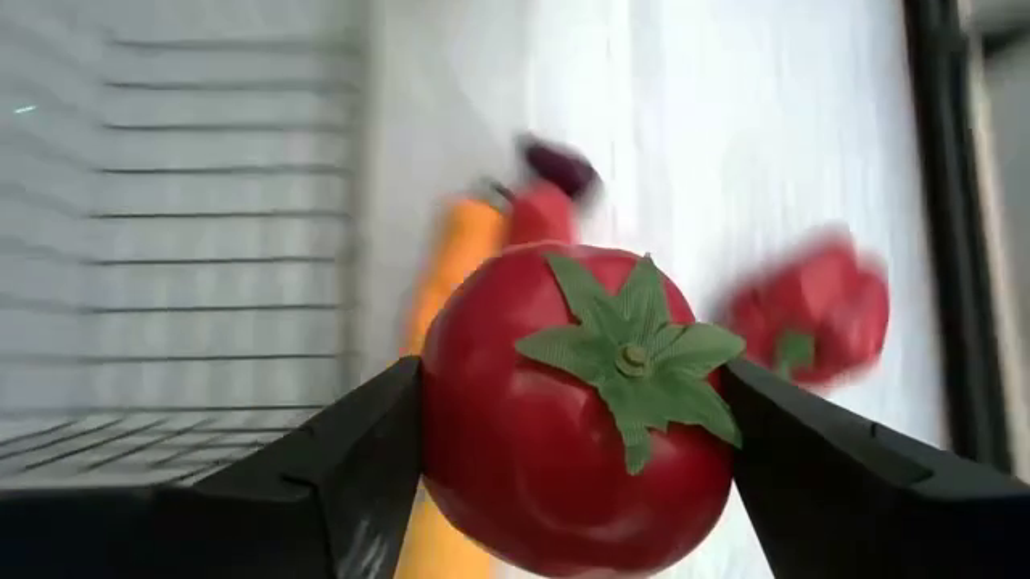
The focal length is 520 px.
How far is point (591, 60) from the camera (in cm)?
34.2
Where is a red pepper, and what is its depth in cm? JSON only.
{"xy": [810, 312], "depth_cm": 25.1}
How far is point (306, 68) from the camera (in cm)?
33.6
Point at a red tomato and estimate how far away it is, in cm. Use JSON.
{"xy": [531, 484], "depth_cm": 8.2}
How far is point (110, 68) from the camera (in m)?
0.336
